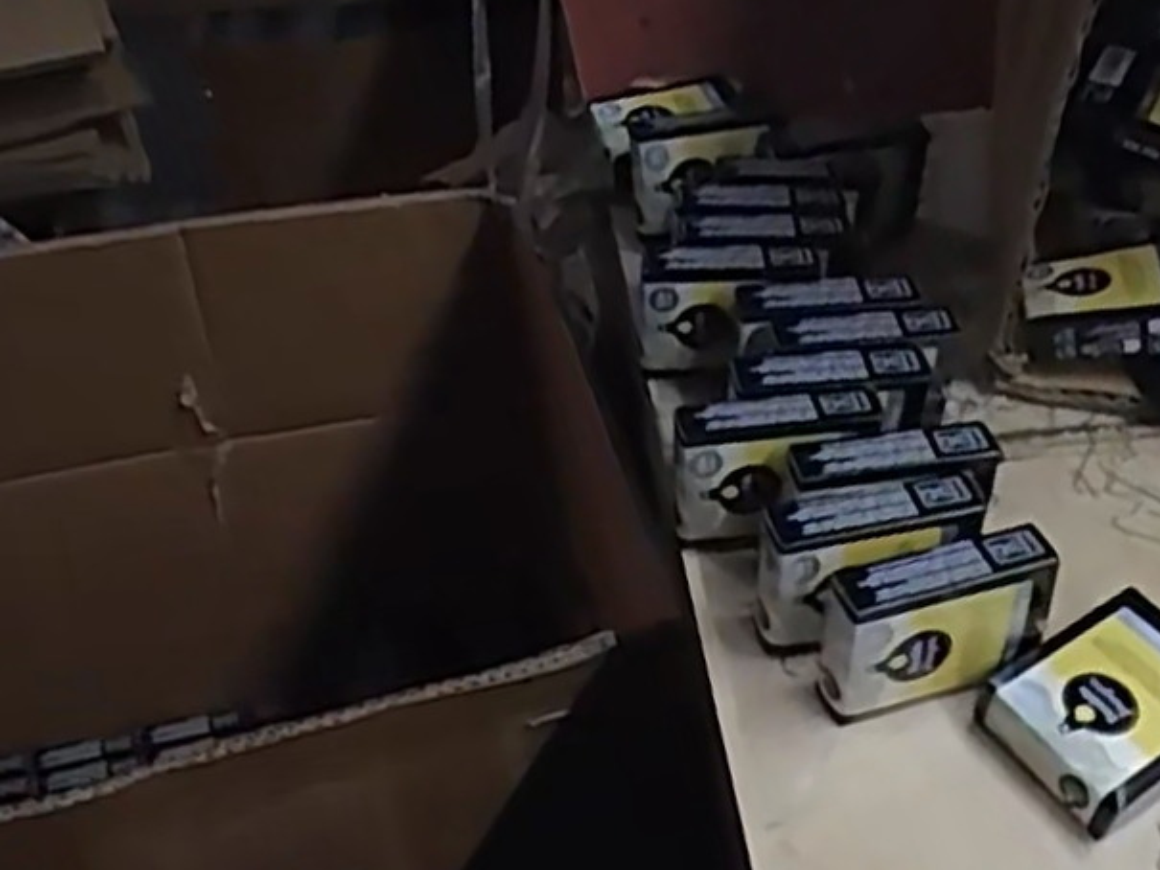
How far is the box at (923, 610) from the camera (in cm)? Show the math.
Opposite edges: (818, 654), (1054, 590)
Actual span ≈ 8.0 cm
Span in the image = √((1054 - 818)² + (654 - 590)²) = 245 px
Focal length ≈ 1290 px
Distance = focal length × actual span / span in the image = 1290 × 8.0 / 245 = 42.1 cm
